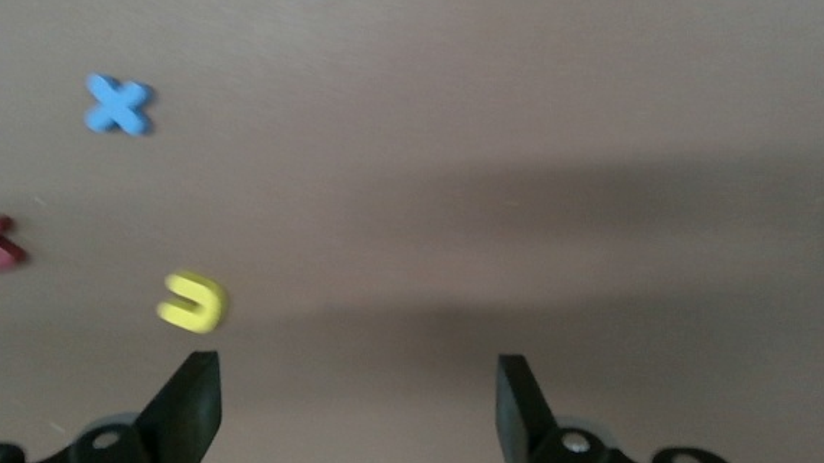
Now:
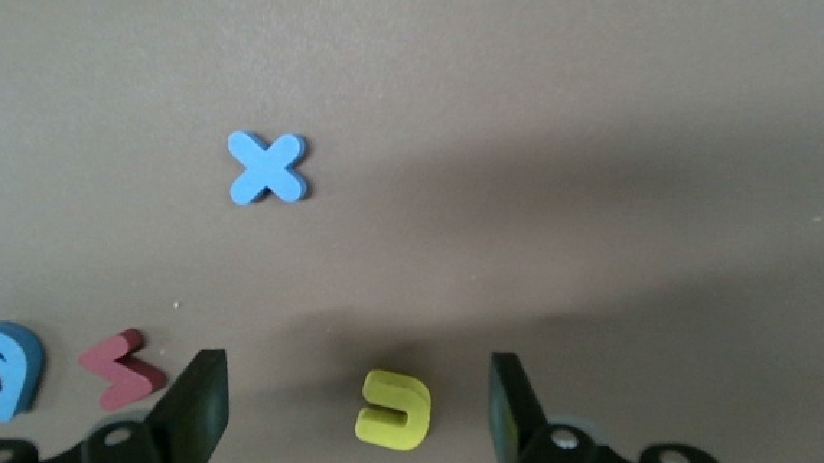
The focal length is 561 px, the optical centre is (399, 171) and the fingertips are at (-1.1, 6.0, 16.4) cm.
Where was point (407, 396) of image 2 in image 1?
[202, 292]
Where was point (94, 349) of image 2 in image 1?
out of view
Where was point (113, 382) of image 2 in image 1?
out of view
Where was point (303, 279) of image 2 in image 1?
[138, 194]
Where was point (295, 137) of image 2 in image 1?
[141, 85]
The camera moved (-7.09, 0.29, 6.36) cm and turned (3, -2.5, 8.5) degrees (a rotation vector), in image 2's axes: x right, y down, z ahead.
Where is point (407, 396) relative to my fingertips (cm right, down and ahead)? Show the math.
In image 1: (202, 292)
Lens distortion: small
Corrected for the turn = (202, 292) rotated by (-3, 2.5, -8.5) degrees = (249, 347)
Shift in x = 249 − 407 = -158 px
Pixels from centre = 249 − 399 = -150 px
Depth = (focal length × move right − pixels from centre × move ahead) / shift = (561 × (-7.09) − (-150) × 6.36) / (-158) = (-3977.49 − (-954)) / (-158) = -3023.49 / (-158) = 19.1 cm
Right of the camera = (x − centre x) × depth / focal length = (407 − 399) × 19.1 / 561 = 0.3 cm
Down from the camera = (y − centre y) × depth / focal length = (396 − 171) × 19.1 / 561 = 7.7 cm
From the fingertips = (right, down, depth) − fingertips = (0.3, 7.7, 19.1) − (-1.1, 6.0, 16.4) = (1.4, 1.7, 2.7) cm
Between the fingers? no
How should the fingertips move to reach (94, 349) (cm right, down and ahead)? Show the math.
In image 1: out of view, so can't triangulate
Depth by eye ≈ 19.7 cm
Right of the camera ≈ -10.8 cm
Down from the camera ≈ 6.4 cm
From the fingertips = (right, down, depth) − fingertips = (-10.8, 6.4, 19.7) − (-1.1, 6.0, 16.4) = (-9.7, 0.4, 3.3) cm
Between the fingers? no
